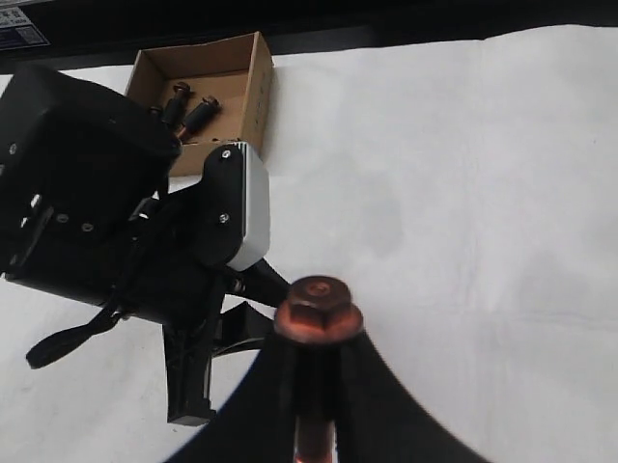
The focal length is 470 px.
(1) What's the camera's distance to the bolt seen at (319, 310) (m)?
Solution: 0.099
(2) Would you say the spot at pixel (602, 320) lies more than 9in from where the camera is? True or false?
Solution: true
